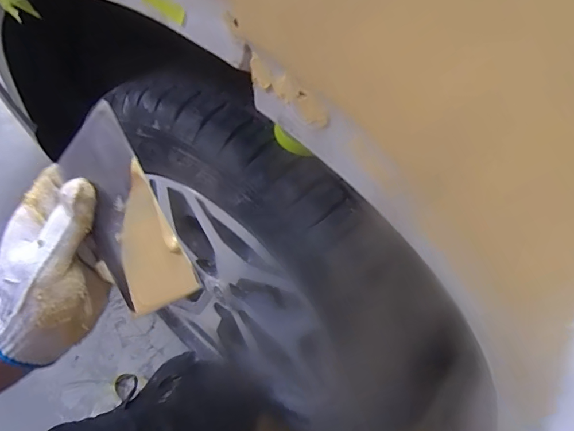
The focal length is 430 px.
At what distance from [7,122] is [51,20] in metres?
1.049

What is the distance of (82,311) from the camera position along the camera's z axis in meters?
0.325

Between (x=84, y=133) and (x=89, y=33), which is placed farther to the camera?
(x=89, y=33)

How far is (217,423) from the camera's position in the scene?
685 millimetres

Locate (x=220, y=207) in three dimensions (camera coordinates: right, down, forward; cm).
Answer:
(-7.7, -1.0, 49.7)

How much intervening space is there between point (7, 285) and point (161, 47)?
0.540 m

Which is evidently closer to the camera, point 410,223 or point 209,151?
point 410,223

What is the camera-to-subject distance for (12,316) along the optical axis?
0.304 meters

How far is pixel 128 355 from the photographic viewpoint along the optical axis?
0.975m

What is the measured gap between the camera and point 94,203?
306 millimetres

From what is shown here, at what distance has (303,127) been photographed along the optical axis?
0.286 m

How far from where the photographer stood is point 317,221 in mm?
426

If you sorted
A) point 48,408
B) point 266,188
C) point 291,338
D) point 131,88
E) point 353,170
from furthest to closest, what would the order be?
point 48,408, point 291,338, point 131,88, point 266,188, point 353,170

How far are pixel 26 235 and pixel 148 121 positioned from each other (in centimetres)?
21.9

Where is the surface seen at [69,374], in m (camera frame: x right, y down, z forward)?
(-0.489, 0.358, 0.958)

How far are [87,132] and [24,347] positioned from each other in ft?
0.553

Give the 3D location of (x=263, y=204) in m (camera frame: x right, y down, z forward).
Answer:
(-0.024, -0.011, 0.438)

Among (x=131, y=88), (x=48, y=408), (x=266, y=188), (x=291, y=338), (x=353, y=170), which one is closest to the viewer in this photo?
(x=353, y=170)

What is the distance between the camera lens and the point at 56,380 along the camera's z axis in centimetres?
96.0

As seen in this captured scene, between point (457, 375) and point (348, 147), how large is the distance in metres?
0.406

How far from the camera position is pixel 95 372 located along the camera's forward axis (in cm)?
95.0

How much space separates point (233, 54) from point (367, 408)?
1.712ft

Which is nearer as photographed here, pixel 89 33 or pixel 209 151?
pixel 209 151
